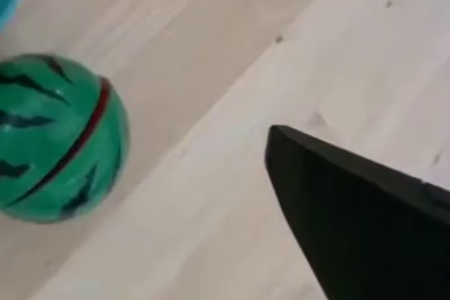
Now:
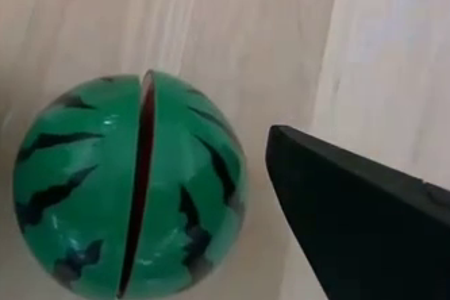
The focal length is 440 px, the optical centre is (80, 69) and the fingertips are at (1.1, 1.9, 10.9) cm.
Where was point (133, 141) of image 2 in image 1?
[84, 120]
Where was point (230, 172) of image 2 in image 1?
[118, 168]
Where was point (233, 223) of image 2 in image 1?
[97, 198]
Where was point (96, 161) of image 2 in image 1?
[56, 117]
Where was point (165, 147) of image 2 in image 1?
[97, 134]
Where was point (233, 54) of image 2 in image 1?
[142, 94]
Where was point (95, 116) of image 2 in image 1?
[68, 87]
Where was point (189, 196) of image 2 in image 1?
[95, 170]
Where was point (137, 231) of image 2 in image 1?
[55, 173]
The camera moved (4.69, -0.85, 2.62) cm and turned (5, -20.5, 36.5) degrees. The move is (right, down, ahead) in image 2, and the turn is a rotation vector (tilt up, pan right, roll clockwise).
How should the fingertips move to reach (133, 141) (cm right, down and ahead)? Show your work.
Same point in image 1: (84, 120)
Lens distortion: small
With the camera's turn undone = (84, 120) rotated by (-5, 20.5, -36.5) degrees = (286, 97)
Shift in x = 286 - 133 = 153 px
Pixels from centre = 286 - 80 = 206 px
Depth = (focal length · move right - pixels from centre · move ahead) / shift = (440 · 4.69 - 206 · 2.62) / 153 = (2063.6 - 539.72) / 153 = 1523.88 / 153 = 10.0 cm
Right of the camera = (x - centre x) · depth / focal length = (133 - 80) · 10.0 / 440 = 1.2 cm
Down from the camera = (y - centre y) · depth / focal length = (141 - 69) · 10.0 / 440 = 1.6 cm
Offset = (right, down, depth) - fingertips = (1.2, 1.6, 10.0) - (1.1, 1.9, 10.9) = (0.1, -0.3, -0.9) cm
If I closed now, would that point be between the fingertips? yes
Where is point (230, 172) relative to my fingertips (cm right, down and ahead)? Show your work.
Same point in image 1: (118, 168)
Lens distortion: small
With the camera's turn undone = (118, 168) rotated by (-5, 20.5, -36.5) degrees = (356, 120)
Shift in x = 356 - 230 = 126 px
Pixels from centre = 356 - 80 = 276 px
Depth = (focal length · move right - pixels from centre · move ahead) / shift = (440 · 4.69 - 276 · 2.62) / 126 = (2063.6 - 723.12) / 126 = 1340.48 / 126 = 10.6 cm
Right of the camera = (x - centre x) · depth / focal length = (230 - 80) · 10.6 / 440 = 3.6 cm
Down from the camera = (y - centre y) · depth / focal length = (172 - 69) · 10.6 / 440 = 2.5 cm
Offset = (right, down, depth) - fingertips = (3.6, 2.5, 10.6) - (1.1, 1.9, 10.9) = (2.5, 0.6, -0.3) cm
If I closed now, would that point be between the fingertips? maybe
